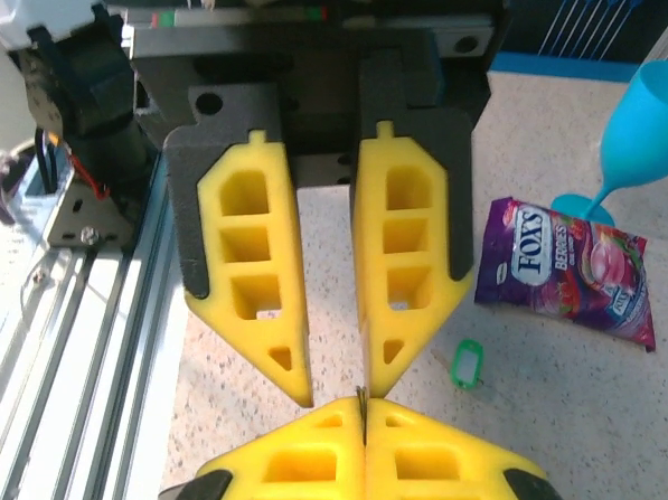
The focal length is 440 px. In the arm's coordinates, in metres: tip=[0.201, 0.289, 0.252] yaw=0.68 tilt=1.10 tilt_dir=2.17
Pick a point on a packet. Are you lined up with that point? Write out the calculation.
Packet: pixel (557, 265)
Going straight down, the gripper lands: below the picture
Error right in the picture ≈ 0.214 m
Error up in the picture ≈ 0.208 m
Picture right, in the arm's axes = (cos(yaw), sin(yaw)) = (cos(0.68), sin(0.68)) = (0.778, 0.629)
Picture up, in the arm's axes = (-sin(yaw), cos(yaw)) = (-0.629, 0.778)
Move = error right · picture right + error up · picture up = 0.214 · (0.778, 0.629) + 0.208 · (-0.629, 0.778) = (0.036, 0.296) m
New position = tip + move = (0.201, 0.289) + (0.036, 0.296) = (0.237, 0.585) m
Distance to move = √(0.036² + 0.296²) = 0.298 m
Lined up (within 0.02 m)? 0.298 ≥ 0.02, so no
